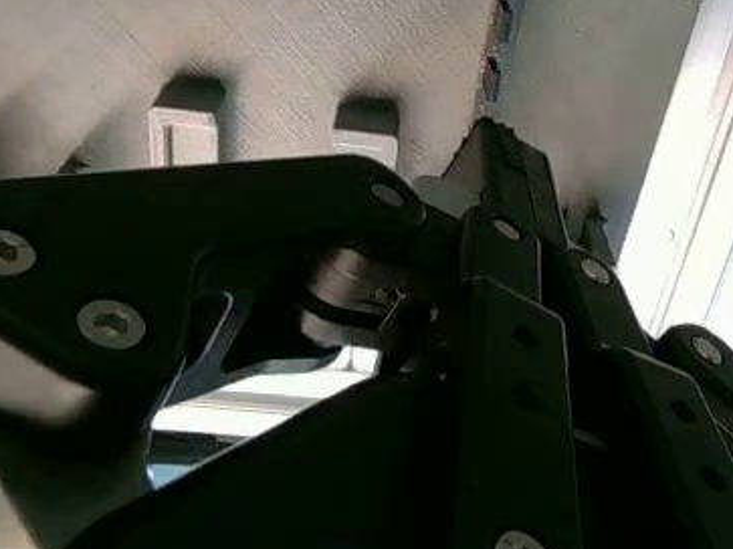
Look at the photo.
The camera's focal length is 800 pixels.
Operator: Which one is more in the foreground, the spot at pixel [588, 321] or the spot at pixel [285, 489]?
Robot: the spot at pixel [285, 489]
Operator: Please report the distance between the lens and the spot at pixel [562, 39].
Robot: 20.2 centimetres
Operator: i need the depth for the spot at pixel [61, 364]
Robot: 7.4 centimetres
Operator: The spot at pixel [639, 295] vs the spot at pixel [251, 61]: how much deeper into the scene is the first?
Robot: 4.4 centimetres
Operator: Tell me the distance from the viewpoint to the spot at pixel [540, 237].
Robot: 13.2 centimetres
